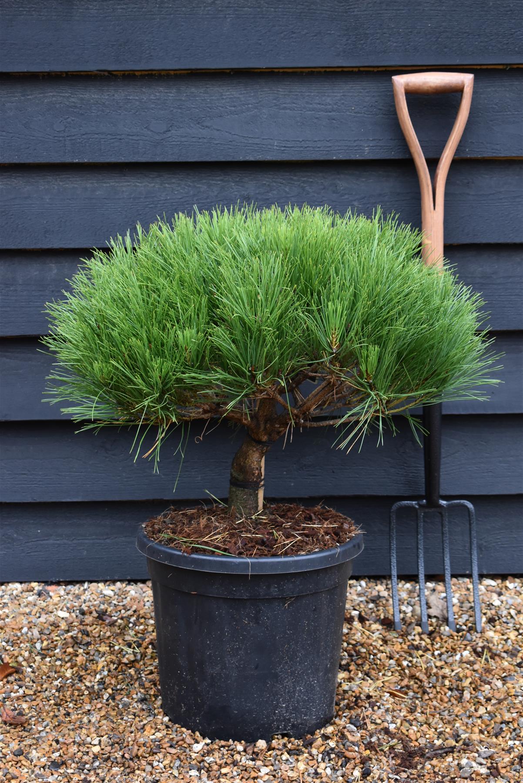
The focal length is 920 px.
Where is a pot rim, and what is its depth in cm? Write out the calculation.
Position in the image: (249, 563)
Opposite edges: (139, 550), (359, 553)
Size in pixels = √((359 − 139)² + (553 − 550)²) = 220 px
Actual size ≈ 33.7 cm
Depth = focal length × actual size ÷ size in pixels = 920 × 33.7 ÷ 220 = 140.9 cm
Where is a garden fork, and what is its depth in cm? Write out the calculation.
Position in the image: (433, 413)
Opposite edges: (425, 633), (429, 73)
Size in pixels = √((429 − 425)² + (633 − 73)²) = 560 px
Actual size ≈ 106.8 cm
Depth = focal length × actual size ÷ size in pixels = 920 × 106.8 ÷ 560 = 175.5 cm
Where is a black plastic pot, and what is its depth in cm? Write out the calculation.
Position in the image: (248, 638)
Opposite edges: (157, 634), (340, 644)
Size in pixels = √((340 − 157)² + (644 − 634)²) = 183 px
Actual size ≈ 28.8 cm
Depth = focal length × actual size ÷ size in pixels = 920 × 28.8 ÷ 183 = 144.8 cm
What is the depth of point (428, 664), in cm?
167.8
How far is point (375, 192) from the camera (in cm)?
186.9
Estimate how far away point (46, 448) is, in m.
1.92
